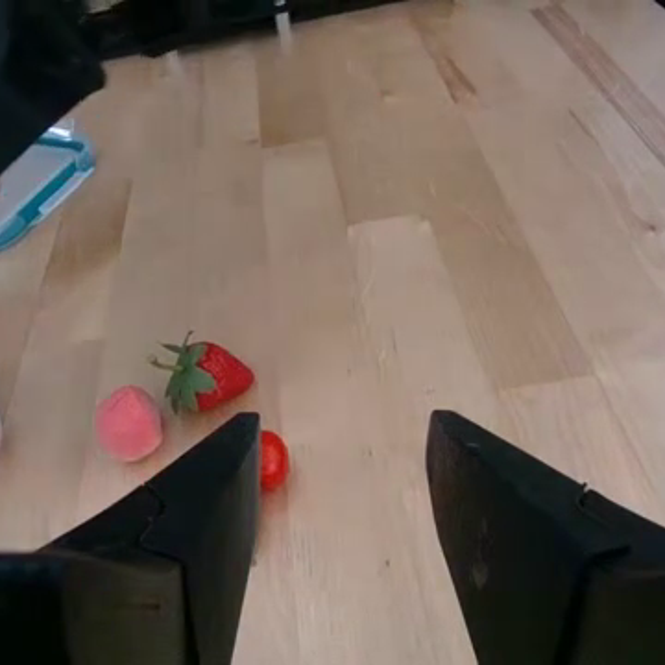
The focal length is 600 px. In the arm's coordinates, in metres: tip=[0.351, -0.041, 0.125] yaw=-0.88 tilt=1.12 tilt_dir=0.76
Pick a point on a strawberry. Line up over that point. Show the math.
Strawberry: pixel (211, 375)
Spot straight below the gripper: (384, 659)
Error right in the image ≈ -0.062 m
Error up in the image ≈ 0.110 m
Image right, in the arm's axes = (cos(yaw), sin(yaw)) = (cos(-0.88), sin(-0.88)) = (0.637, -0.771)
Image up, in the arm's axes = (-sin(yaw), cos(yaw)) = (0.771, 0.637)
Move = error right * image right + error up * image up = -0.062 * (0.637, -0.771) + 0.110 * (0.771, 0.637) = (0.045, 0.118) m
New position = tip + move = (0.351, -0.041) + (0.045, 0.118) = (0.396, 0.077) m
Length of the move = sqrt(0.045^2 + 0.118^2) = 0.126 m
Lined up before the move (within 0.02 m)? 0.126 >= 0.02, so no
